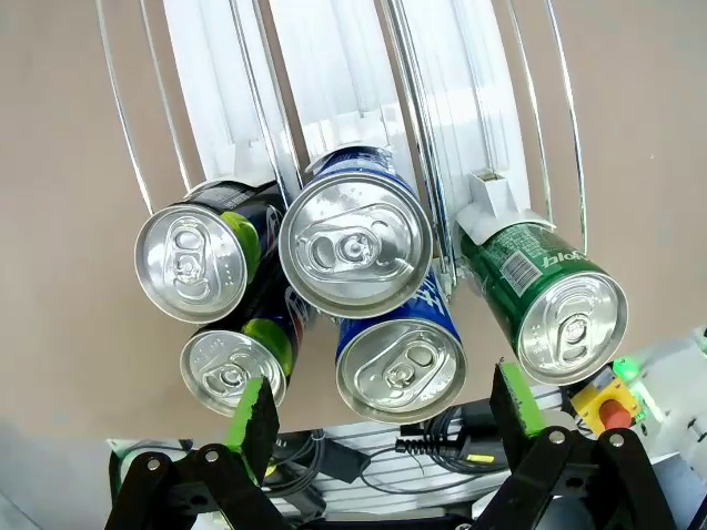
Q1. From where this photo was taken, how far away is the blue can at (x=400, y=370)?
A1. 149 millimetres

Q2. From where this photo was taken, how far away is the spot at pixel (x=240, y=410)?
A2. 120 millimetres

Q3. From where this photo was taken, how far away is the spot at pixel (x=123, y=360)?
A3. 332 millimetres

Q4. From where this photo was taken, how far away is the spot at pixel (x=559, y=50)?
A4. 223 millimetres

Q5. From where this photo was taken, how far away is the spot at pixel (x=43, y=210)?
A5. 280 millimetres

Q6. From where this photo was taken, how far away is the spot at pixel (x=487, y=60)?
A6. 224 millimetres

